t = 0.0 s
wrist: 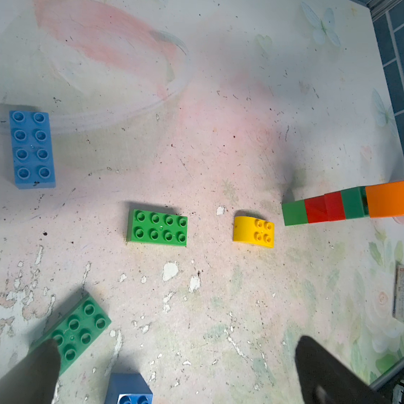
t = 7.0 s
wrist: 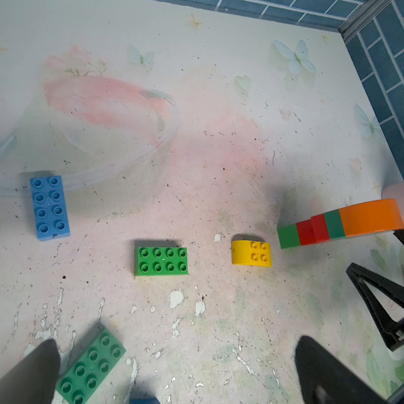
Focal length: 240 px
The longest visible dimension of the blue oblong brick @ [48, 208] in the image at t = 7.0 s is 2.5 inches.
